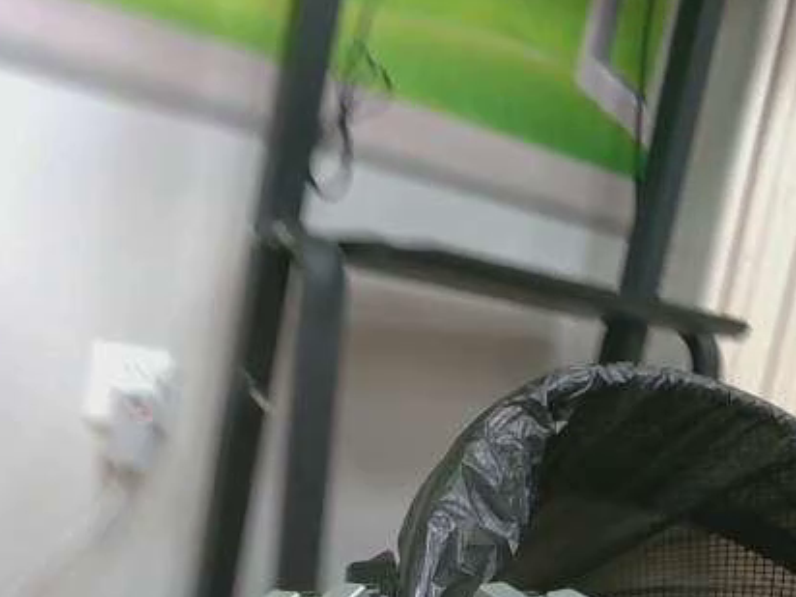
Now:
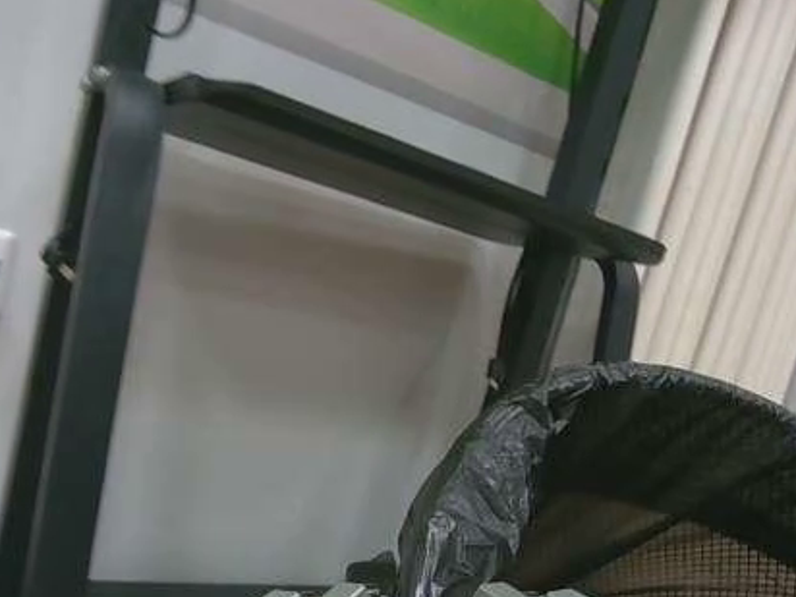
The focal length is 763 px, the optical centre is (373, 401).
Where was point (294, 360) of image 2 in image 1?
[407, 440]
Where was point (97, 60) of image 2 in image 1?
[266, 216]
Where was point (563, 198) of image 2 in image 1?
[637, 277]
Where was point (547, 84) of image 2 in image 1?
[610, 172]
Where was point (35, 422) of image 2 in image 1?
[221, 527]
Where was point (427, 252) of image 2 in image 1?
[515, 331]
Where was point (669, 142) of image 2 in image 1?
[725, 218]
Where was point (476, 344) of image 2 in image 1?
hidden
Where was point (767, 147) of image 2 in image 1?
out of view
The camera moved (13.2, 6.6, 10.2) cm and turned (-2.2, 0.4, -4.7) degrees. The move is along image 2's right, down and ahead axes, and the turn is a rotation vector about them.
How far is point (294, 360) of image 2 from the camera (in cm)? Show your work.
Match in image 1: (407, 440)
Lens distortion: small
With the camera's turn undone = (407, 440) rotated by (2.2, -0.4, 4.7) degrees = (400, 413)
Shift in x = 400 - 294 = 106 px
Pixels from centre = 400 - 373 = 27 px
Depth = (focal length * move right - pixels from centre * move ahead) / shift = (763 * 13.2 - 27 * 10.2) / 106 = (10071.6 - 275.4) / 106 = 9796.2 / 106 = 92.4 cm
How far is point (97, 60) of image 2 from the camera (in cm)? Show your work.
Match in image 1: (266, 216)
Lens distortion: small
With the camera's turn undone = (266, 216) rotated by (2.2, -0.4, 4.7) degrees = (276, 176)
Shift in x = 276 - 97 = 179 px
Pixels from centre = 276 - 373 = -97 px
Depth = (focal length * move right - pixels from centre * move ahead) / shift = (763 * 13.2 - (-97) * 10.2) / 179 = (10071.6 - (-989.4)) / 179 = 11061 / 179 = 61.8 cm
